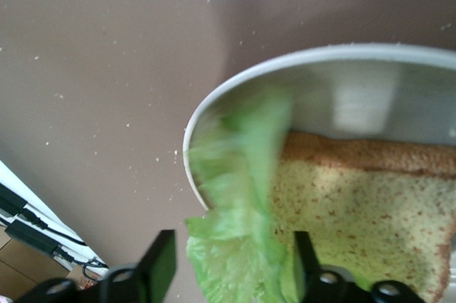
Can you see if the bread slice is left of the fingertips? no
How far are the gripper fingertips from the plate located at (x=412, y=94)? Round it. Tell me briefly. That's about 11 cm.
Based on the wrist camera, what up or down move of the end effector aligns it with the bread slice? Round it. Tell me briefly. Jog 3 cm up.
